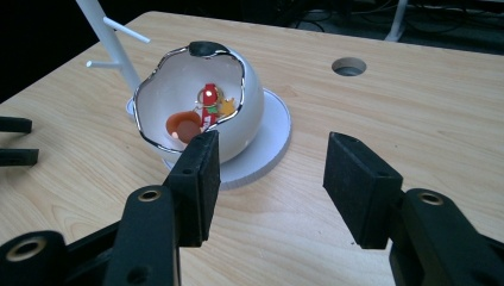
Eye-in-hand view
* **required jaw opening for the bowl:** 4.7 inches
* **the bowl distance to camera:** 12.8 inches
